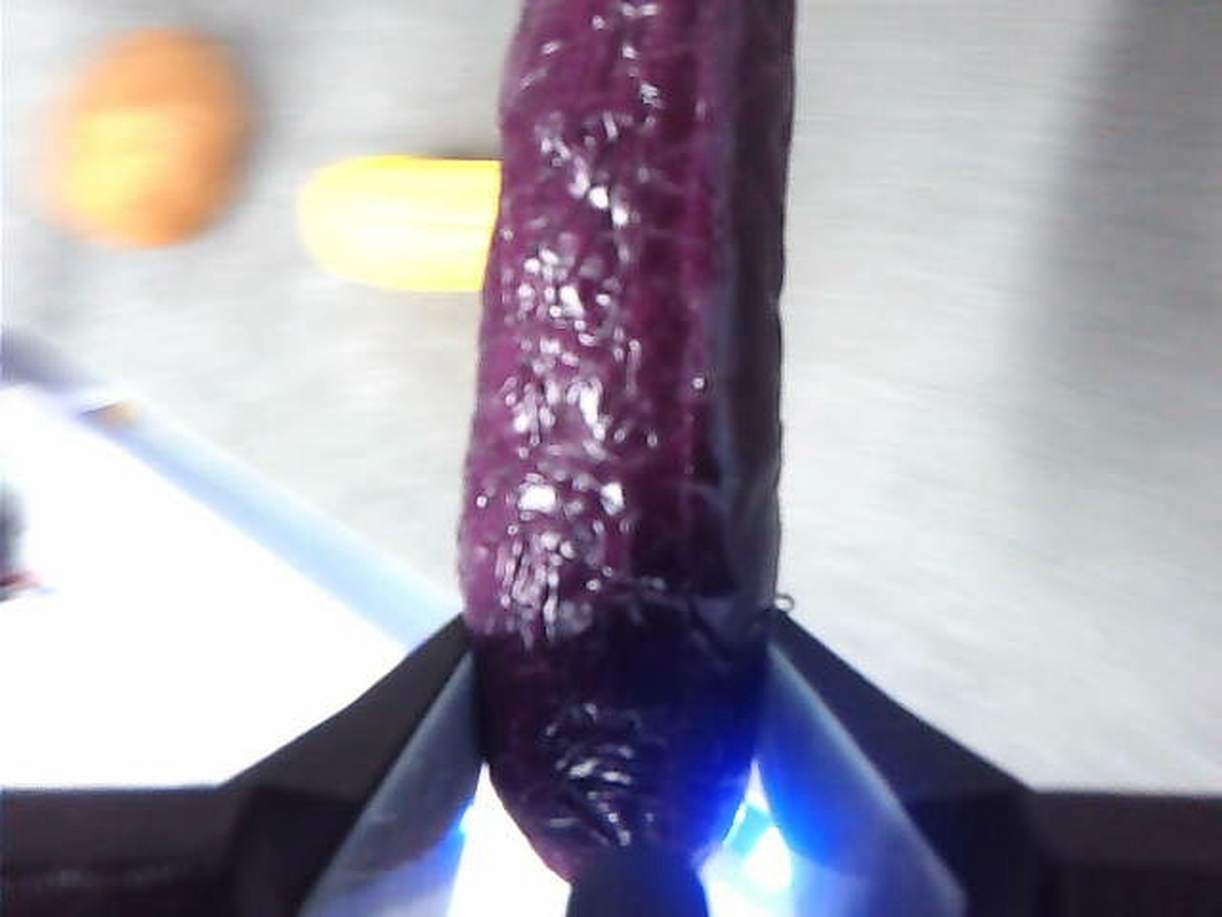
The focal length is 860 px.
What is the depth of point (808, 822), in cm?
10.2
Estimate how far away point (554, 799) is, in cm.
10.6
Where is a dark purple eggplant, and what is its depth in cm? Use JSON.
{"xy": [621, 530], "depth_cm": 10.0}
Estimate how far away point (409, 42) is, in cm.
32.3
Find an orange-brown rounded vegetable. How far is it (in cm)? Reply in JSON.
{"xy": [149, 125], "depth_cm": 32.7}
